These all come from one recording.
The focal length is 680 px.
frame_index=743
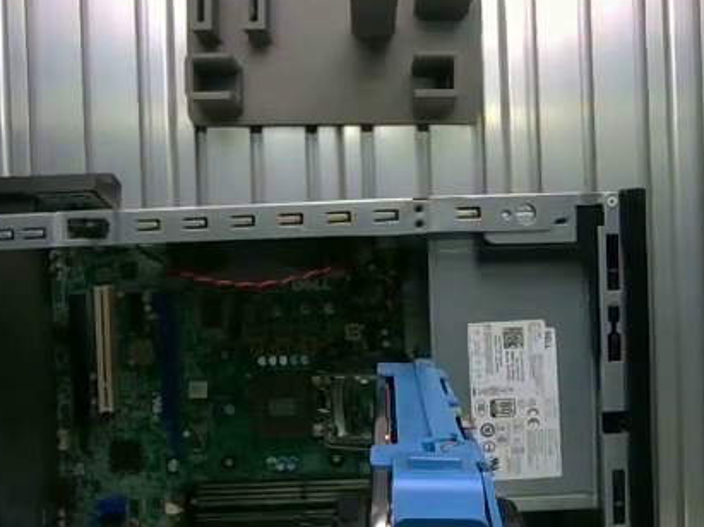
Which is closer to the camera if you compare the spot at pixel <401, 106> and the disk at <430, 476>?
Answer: the disk at <430, 476>
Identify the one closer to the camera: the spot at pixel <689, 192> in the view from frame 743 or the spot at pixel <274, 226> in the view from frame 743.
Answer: the spot at pixel <274, 226> in the view from frame 743
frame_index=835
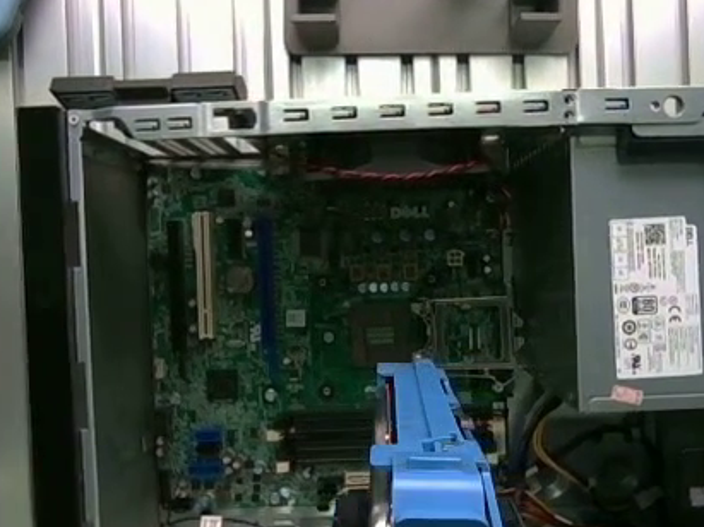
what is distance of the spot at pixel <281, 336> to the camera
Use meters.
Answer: approximately 0.468 m
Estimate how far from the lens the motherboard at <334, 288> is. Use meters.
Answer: approximately 0.466 m
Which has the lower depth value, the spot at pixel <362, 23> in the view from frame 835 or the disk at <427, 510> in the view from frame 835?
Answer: the disk at <427, 510> in the view from frame 835
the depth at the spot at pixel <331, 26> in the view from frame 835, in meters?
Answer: approximately 0.448 m
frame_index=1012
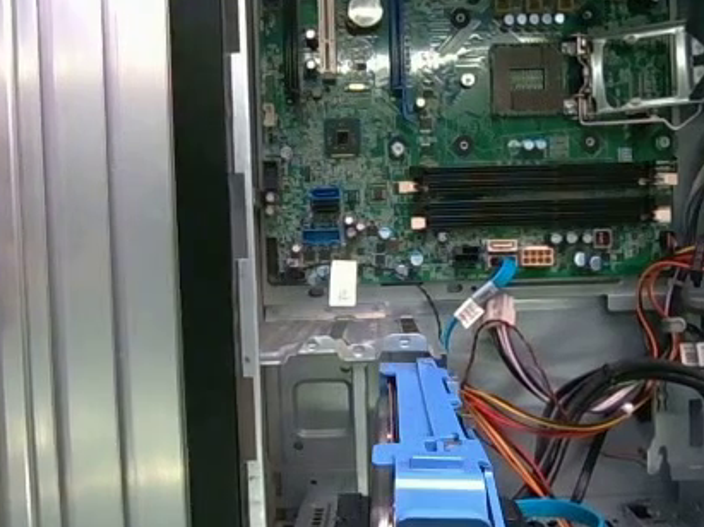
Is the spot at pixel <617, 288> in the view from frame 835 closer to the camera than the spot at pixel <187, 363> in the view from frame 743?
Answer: yes
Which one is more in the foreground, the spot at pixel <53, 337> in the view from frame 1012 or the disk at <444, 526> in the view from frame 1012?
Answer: the disk at <444, 526> in the view from frame 1012
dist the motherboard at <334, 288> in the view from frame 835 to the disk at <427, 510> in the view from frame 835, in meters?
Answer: approximately 0.346 m
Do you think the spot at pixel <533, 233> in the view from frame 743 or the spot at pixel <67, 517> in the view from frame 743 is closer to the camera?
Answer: the spot at pixel <533, 233> in the view from frame 743
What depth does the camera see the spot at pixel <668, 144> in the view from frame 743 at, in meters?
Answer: approximately 0.477 m
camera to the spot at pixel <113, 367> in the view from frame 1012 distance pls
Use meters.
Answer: approximately 0.431 m
